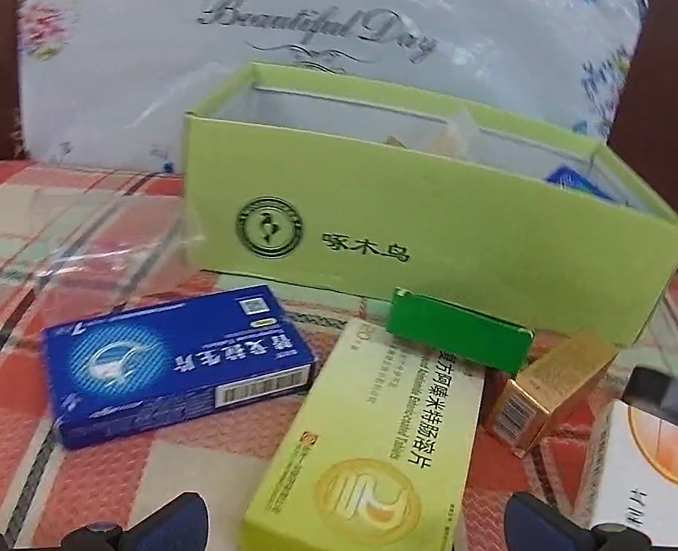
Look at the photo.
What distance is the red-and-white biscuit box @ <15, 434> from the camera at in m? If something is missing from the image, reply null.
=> null
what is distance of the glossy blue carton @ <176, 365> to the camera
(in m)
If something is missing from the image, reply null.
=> 0.205
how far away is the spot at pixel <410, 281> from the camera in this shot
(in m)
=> 0.291
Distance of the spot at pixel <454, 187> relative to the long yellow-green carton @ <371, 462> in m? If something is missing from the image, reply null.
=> 0.143
